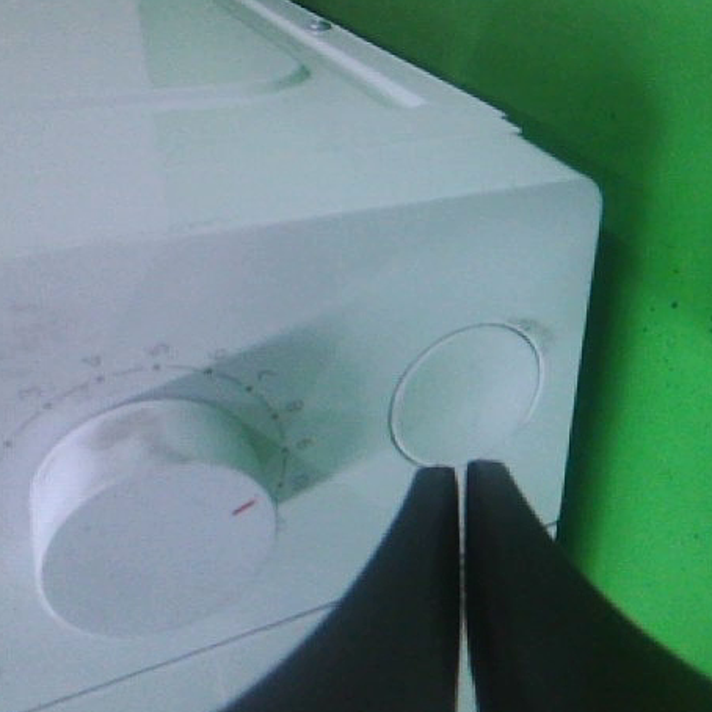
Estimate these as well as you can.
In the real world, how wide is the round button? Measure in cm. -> I'd estimate 3.4 centimetres.
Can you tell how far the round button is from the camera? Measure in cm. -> Close to 15.5 centimetres.
